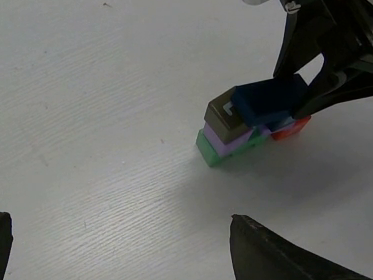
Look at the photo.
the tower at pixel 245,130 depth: 331 millimetres
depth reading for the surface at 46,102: 402 millimetres
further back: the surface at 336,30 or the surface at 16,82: the surface at 16,82
